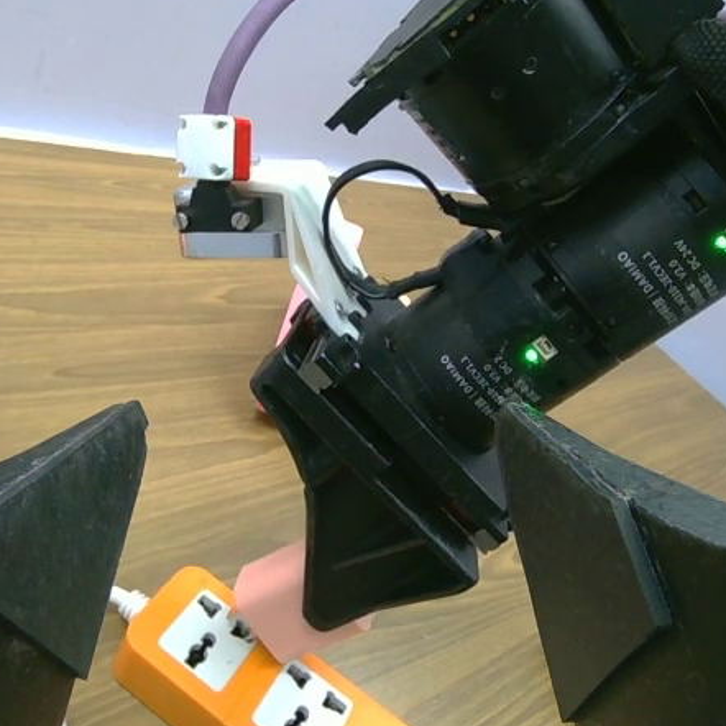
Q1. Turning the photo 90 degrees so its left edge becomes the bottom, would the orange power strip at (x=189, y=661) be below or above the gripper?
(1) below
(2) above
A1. (1) below

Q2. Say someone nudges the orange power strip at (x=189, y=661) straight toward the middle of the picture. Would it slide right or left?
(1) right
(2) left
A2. (1) right

